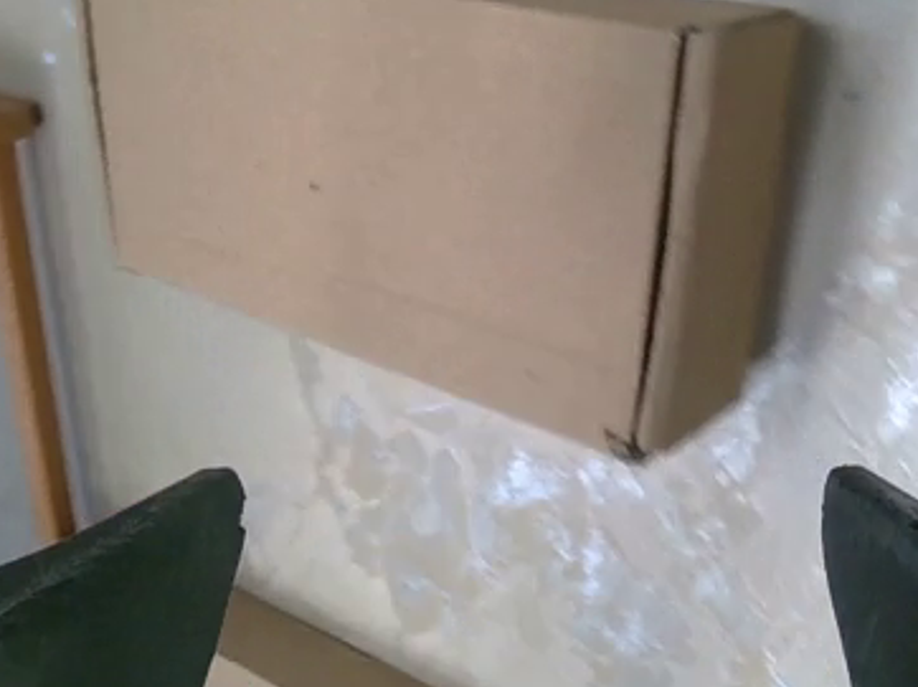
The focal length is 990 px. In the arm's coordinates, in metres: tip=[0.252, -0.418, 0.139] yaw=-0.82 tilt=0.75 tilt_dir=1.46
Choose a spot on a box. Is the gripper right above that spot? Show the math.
Box: pixel (485, 178)
Where the gripper would land: (788, 314)
Error right in the image ≈ -0.052 m
Error up in the image ≈ 0.035 m
Image right, in the arm's axes = (cos(yaw), sin(yaw)) = (cos(-0.82), sin(-0.82)) = (0.682, -0.731)
Image up, in the arm's axes = (-sin(yaw), cos(yaw)) = (0.731, 0.682)
Move = error right × image right + error up × image up = -0.052 × (0.682, -0.731) + 0.035 × (0.731, 0.682) = (-0.010, 0.062) m
Target = tip + move = (0.252, -0.418) + (-0.010, 0.062) = (0.242, -0.356) m
Length of the move = √((-0.010)² + 0.062²) = 0.063 m
Lined up (within 0.02 m)? 0.063 ≥ 0.02, so no
